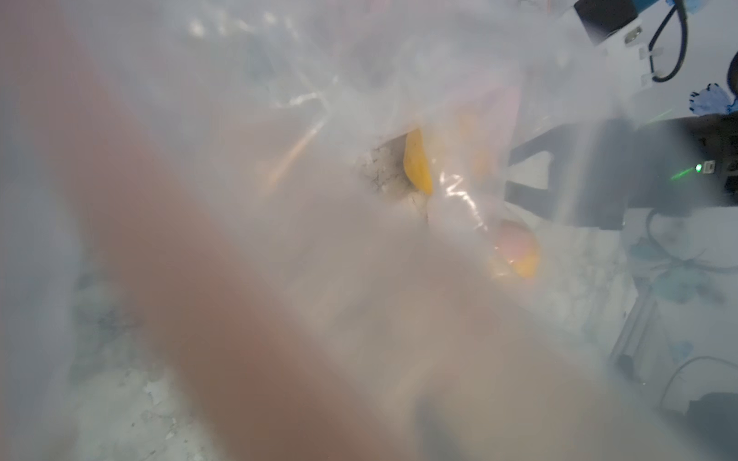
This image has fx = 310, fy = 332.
Question: Depth check: which is nearer the camera, pixel [72, 10] or pixel [697, 56]? Tell me briefly.
Answer: Pixel [72, 10] sits closer.

Question: From the camera, how far is pixel [53, 43] (meters)? Tell me briefly.
Answer: It's roughly 0.138m from the lens.

Question: which one is more distant pixel [135, 52] or pixel [667, 283]
Tell me briefly.
Answer: Pixel [667, 283], I'd say.

Question: I'd like the distance from the camera to pixel [76, 130]. Use meters. Tell me briefly.
Answer: Approximately 0.138m.

Question: What's the distance from my viewpoint to pixel [90, 253] (meters)? Tell me briefly.
Answer: Estimated at 0.135m.

